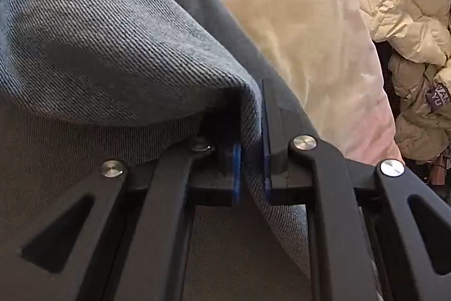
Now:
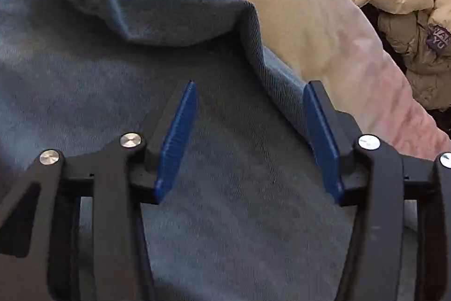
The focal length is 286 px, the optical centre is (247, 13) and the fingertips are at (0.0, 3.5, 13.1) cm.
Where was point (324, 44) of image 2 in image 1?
[335, 67]
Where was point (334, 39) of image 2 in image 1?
[344, 66]
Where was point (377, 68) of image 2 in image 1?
[371, 102]
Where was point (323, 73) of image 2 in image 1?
[326, 91]
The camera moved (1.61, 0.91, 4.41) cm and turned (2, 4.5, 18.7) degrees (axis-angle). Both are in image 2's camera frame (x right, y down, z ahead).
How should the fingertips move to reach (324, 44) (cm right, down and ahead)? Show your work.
In image 1: (335, 67)
Lens distortion: small
Corrected for the turn = (335, 67) rotated by (-2, -4.5, -18.7) degrees = (326, 49)
Parallax in y = 49 − 44 = 5 px, too small to triangulate
Estimated depth ≈ 26.3 cm
Right of the camera ≈ 7.4 cm
Down from the camera ≈ 2.9 cm
Offset = (right, down, depth) − fingertips = (7.4, 2.9, 26.3) − (0.0, 3.5, 13.1) = (7.4, -0.6, 13.2) cm
If I closed now, would that point be between the fingertips? no
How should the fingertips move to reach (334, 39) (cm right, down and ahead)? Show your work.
In image 1: (344, 66)
Lens distortion: small
Corrected for the turn = (344, 66) rotated by (-2, -4.5, -18.7) degrees = (333, 45)
Parallax in y = 45 − 39 = 6 px, too small to triangulate
Estimated depth ≈ 27.8 cm
Right of the camera ≈ 8.8 cm
Down from the camera ≈ 2.6 cm
Offset = (right, down, depth) − fingertips = (8.8, 2.6, 27.8) − (0.0, 3.5, 13.1) = (8.8, -0.9, 14.7) cm
If I closed now, would that point be between the fingertips? no
